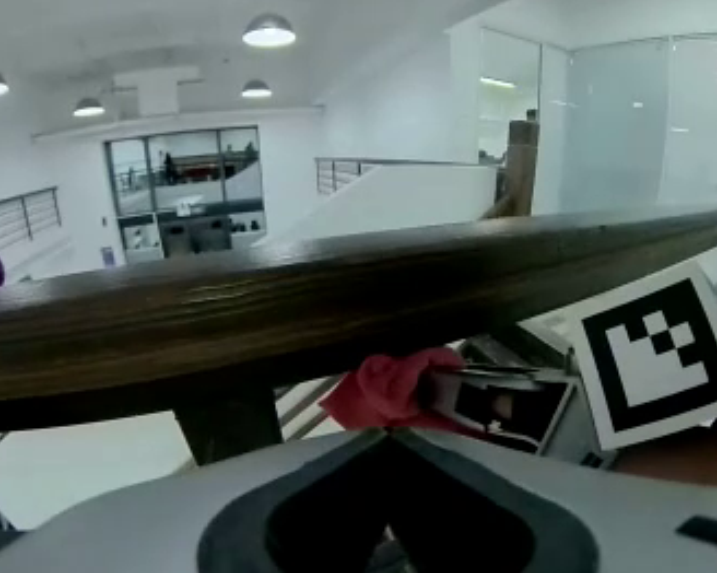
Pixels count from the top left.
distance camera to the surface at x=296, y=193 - 7.60 metres
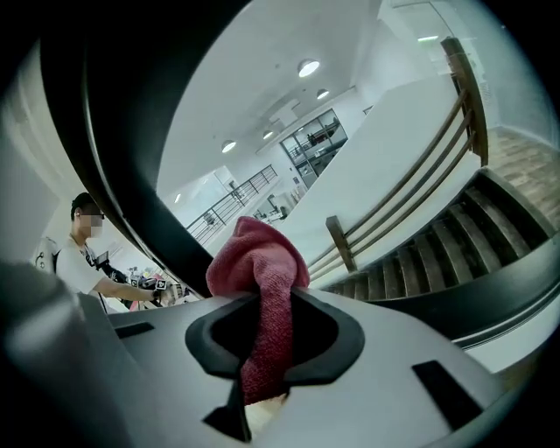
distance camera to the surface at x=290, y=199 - 8.95 metres
